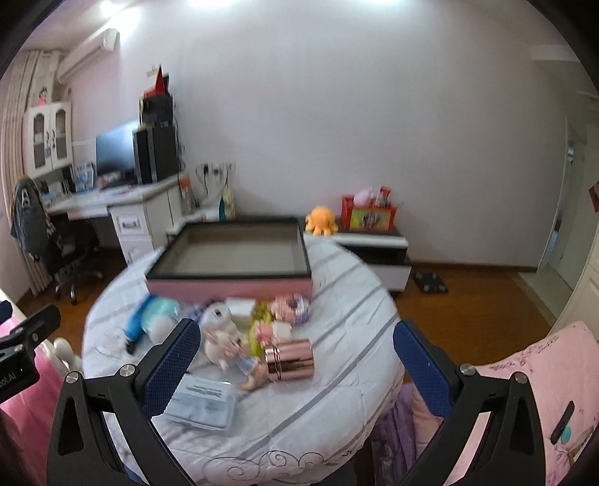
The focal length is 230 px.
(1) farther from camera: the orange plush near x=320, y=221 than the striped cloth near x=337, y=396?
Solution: Yes
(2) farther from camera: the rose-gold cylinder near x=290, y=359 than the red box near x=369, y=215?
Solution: No
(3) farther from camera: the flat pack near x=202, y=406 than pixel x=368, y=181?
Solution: No
